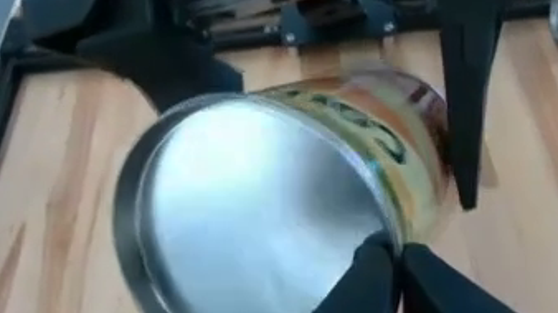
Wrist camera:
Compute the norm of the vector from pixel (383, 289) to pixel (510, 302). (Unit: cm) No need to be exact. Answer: 38 cm
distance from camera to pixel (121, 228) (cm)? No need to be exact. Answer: 14 cm
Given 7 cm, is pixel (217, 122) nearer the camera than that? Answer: nope
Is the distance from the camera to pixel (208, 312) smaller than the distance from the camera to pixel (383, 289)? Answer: nope
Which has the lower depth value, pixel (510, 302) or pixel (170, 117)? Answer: pixel (170, 117)
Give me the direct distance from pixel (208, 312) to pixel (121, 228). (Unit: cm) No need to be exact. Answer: 3 cm
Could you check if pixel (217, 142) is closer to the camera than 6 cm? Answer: nope
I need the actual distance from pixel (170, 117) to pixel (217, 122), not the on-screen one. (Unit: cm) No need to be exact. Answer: 1 cm
